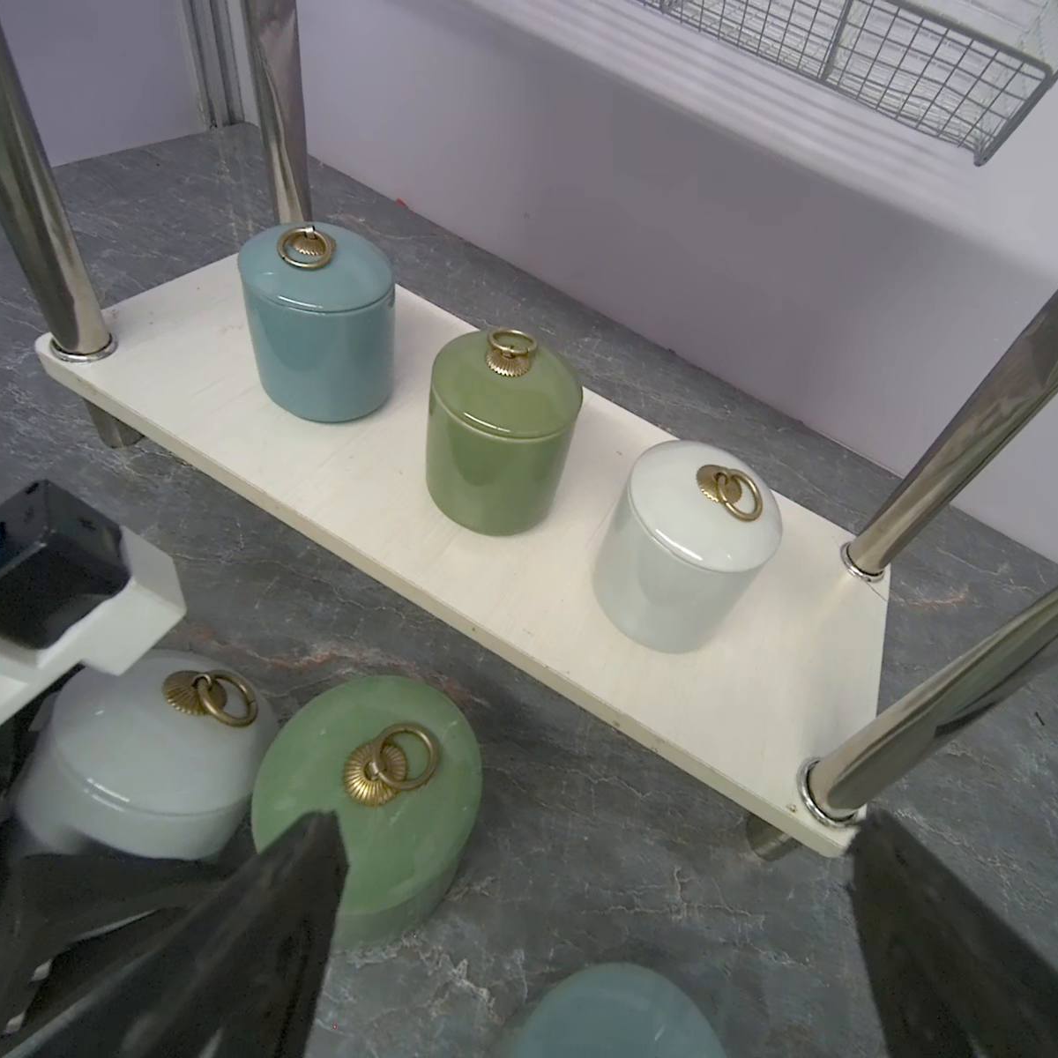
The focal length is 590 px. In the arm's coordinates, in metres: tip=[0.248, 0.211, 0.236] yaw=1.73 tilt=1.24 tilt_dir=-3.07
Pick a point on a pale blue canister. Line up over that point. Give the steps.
Pale blue canister: at (609, 1017)
Going straight down, the gripper lands at: (468, 1024)
Offset right in the image ≈ 0.042 m
Offset up in the image ≈ -0.004 m
Image right, in the arm's axes = (cos(yaw), sin(yaw)) = (cos(1.73), sin(1.73)) = (-0.159, 0.987)
Image up, in the arm's axes = (-sin(yaw), cos(yaw)) = (-0.987, -0.159)
Move = offset right × image right + offset up × image up = 0.042 × (-0.159, 0.987) + (-0.004) × (-0.987, -0.159) = (-0.003, 0.042) m
Goal = tip + move = (0.248, 0.211) + (-0.003, 0.042) = (0.245, 0.253) m
Length of the move = √((-0.003)² + 0.042²) = 0.042 m
Lined up already (within 0.02 m)? 0.042 ≥ 0.02, so no
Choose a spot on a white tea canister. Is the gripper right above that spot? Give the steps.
White tea canister: at (682, 558)
Going straight down, the gripper lands at: (468, 1024)
Offset right in the image ≈ 0.059 m
Offset up in the image ≈ 0.136 m
Image right, in the arm's axes = (cos(yaw), sin(yaw)) = (cos(1.73), sin(1.73)) = (-0.159, 0.987)
Image up, in the arm's axes = (-sin(yaw), cos(yaw)) = (-0.987, -0.159)
Move = offset right × image right + offset up × image up = 0.059 × (-0.159, 0.987) + 0.136 × (-0.987, -0.159) = (-0.144, 0.037) m
Goal = tip + move = (0.248, 0.211) + (-0.144, 0.037) = (0.104, 0.248) m
Length of the move = √((-0.144)² + 0.037²) = 0.149 m
Lined up (within 0.02 m)? 0.149 ≥ 0.02, so no
